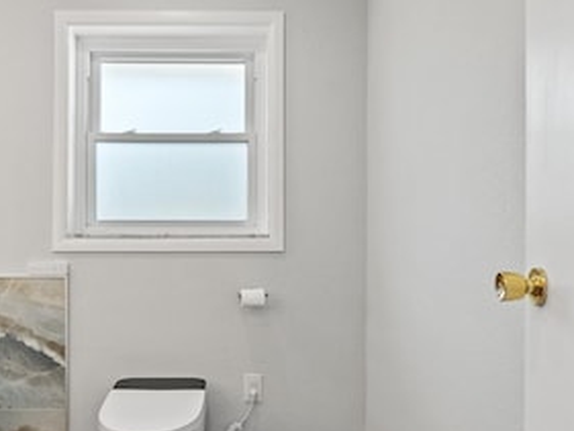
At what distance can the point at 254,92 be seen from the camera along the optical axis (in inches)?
122

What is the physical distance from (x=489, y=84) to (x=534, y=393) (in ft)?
3.13

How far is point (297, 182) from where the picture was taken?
2935mm

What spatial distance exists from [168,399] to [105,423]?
0.39m

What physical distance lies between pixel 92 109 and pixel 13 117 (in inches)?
14.2

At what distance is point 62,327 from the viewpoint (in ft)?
9.02

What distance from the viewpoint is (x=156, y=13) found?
9.58ft

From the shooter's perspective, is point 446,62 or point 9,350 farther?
point 9,350

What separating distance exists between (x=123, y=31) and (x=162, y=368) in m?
1.50

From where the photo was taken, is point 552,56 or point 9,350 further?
point 9,350

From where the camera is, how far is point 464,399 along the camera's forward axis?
1.75 metres

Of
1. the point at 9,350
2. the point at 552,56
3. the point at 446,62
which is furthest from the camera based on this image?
the point at 9,350

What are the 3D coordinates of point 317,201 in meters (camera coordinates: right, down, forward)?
(0.13, -0.06, 2.94)

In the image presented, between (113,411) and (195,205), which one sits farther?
(195,205)

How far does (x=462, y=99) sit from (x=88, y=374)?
1900mm

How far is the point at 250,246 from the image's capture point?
289 cm

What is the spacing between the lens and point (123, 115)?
3043mm

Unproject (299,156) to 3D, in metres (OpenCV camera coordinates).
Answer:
(0.04, -0.25, 2.94)

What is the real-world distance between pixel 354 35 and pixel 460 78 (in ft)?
4.05

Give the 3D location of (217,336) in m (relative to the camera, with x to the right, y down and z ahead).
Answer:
(-0.31, 0.53, 2.84)

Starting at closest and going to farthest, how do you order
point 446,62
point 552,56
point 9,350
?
point 552,56, point 446,62, point 9,350

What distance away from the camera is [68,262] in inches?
110

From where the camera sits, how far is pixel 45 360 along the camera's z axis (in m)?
2.73
